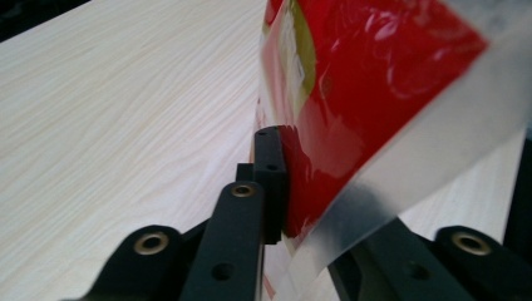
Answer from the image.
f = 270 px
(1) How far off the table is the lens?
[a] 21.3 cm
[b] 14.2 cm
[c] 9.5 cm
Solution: a
